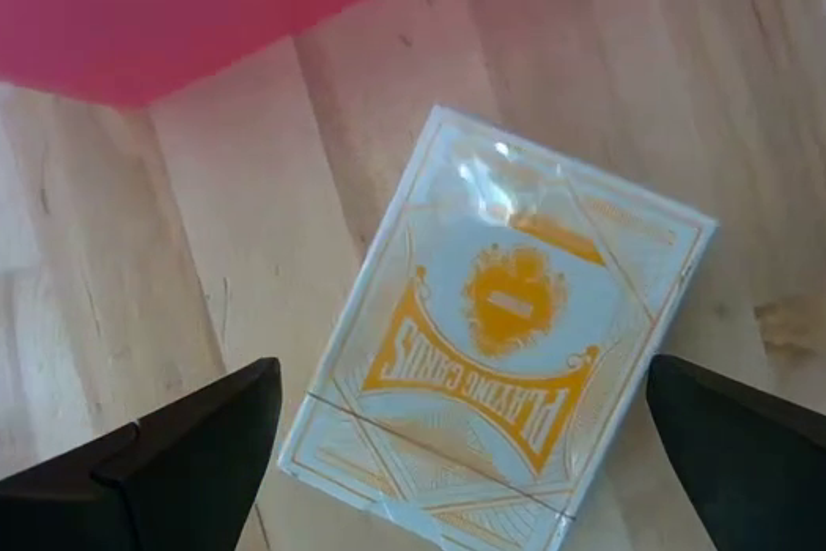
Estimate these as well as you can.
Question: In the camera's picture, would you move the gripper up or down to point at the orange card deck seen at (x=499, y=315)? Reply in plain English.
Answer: In the picture, up.

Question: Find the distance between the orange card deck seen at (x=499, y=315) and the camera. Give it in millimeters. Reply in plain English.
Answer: Roughly 115 mm from the viewpoint.

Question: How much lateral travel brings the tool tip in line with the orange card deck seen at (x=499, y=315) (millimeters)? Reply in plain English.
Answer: Around 7 mm right.

